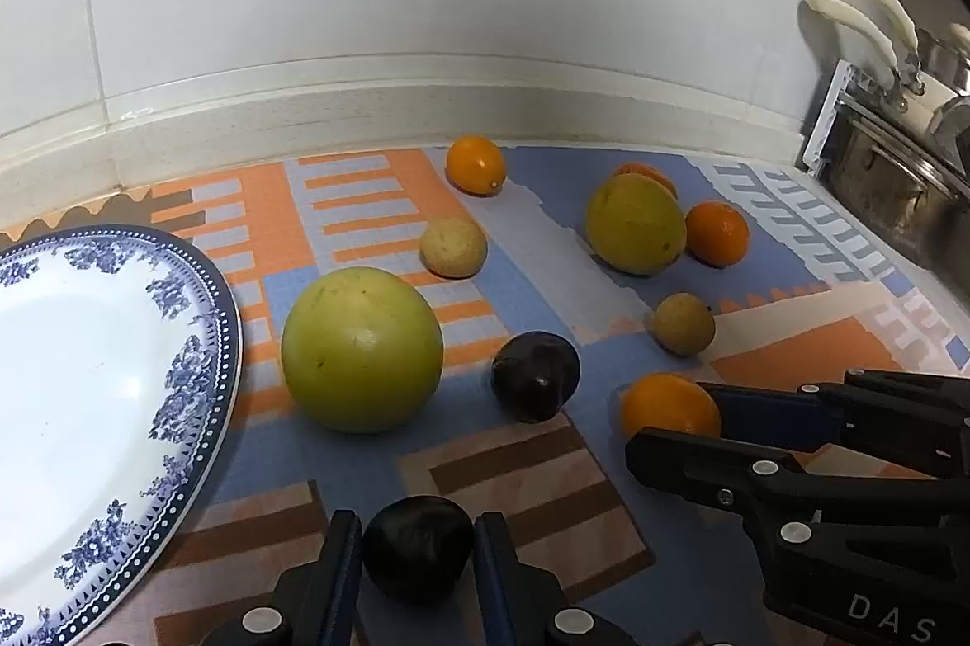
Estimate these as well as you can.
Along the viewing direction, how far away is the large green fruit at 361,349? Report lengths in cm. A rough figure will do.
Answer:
13cm.
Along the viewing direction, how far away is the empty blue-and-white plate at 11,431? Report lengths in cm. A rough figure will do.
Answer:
14cm.
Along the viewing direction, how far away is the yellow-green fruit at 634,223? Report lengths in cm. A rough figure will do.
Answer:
20cm.
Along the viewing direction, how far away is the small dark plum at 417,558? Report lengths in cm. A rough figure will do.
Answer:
11cm.
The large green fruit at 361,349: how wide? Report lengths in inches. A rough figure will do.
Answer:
2in.
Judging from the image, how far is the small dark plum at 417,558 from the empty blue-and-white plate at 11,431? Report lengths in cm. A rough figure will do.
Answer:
15cm.
